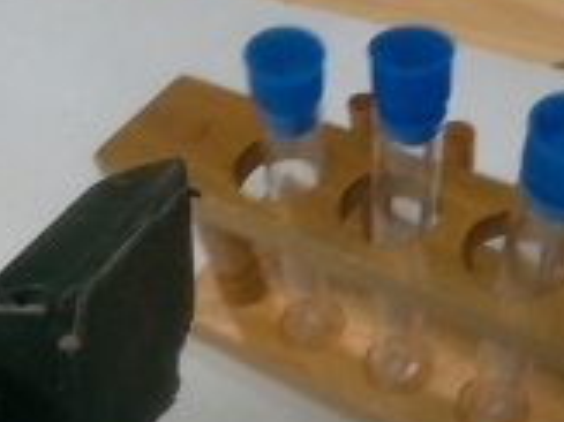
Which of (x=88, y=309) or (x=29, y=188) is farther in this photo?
(x=29, y=188)

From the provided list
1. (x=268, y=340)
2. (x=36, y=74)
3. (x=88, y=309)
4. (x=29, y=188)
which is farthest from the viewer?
(x=36, y=74)

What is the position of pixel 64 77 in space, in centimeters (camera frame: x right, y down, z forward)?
(-10.0, -6.3, 36.4)

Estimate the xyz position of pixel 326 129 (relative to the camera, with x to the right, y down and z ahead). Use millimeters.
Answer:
(12, -20, 184)

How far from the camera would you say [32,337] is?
66 mm

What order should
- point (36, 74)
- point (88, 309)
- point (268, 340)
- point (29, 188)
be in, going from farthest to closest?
point (36, 74)
point (29, 188)
point (268, 340)
point (88, 309)

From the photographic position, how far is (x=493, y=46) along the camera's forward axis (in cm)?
36.0

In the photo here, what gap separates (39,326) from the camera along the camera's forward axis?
6.6 cm

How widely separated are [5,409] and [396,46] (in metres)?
0.097

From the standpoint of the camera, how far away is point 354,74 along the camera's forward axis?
0.331 metres

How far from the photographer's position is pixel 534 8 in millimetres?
374

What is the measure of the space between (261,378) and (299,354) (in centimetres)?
2.0

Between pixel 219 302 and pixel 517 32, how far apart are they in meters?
0.217

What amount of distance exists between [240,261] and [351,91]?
126mm

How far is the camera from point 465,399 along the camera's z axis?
20.8cm

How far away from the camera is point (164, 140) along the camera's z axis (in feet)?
0.632

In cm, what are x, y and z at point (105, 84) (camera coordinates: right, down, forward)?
(-7.9, -5.8, 35.5)

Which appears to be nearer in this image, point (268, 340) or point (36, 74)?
point (268, 340)

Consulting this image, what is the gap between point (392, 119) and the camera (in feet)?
0.468

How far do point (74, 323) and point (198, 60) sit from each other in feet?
0.985

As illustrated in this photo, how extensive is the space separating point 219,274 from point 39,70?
0.619ft

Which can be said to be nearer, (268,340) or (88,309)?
(88,309)

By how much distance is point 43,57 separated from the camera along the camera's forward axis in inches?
14.89
